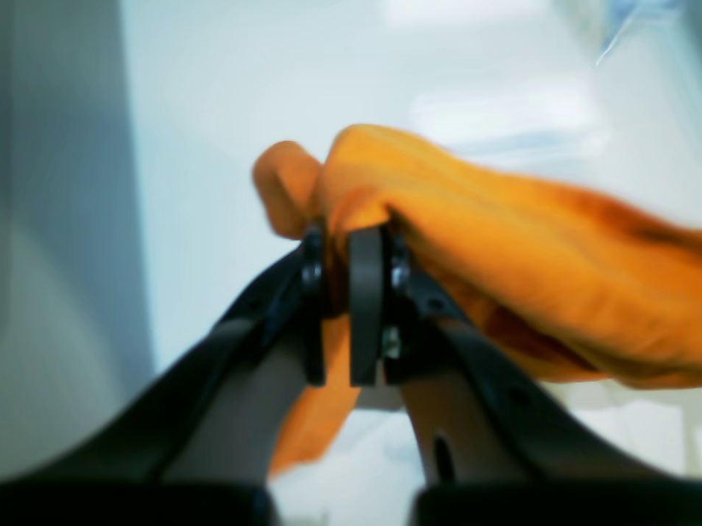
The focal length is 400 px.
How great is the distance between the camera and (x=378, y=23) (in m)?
0.376

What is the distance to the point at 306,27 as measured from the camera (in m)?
0.374

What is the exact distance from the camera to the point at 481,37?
1.233 feet

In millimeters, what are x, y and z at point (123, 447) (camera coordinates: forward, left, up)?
(53, 31, -25)

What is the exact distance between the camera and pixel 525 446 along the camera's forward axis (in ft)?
0.173

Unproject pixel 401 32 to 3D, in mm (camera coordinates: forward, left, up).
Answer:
(375, -48, 217)

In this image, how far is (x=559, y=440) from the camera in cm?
5.5

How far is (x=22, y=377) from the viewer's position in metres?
0.278

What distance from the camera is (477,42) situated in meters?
0.375

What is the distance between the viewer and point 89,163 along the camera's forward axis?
32.6cm

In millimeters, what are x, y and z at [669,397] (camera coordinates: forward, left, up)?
(295, -239, -101)

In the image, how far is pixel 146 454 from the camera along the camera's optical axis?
0.052m
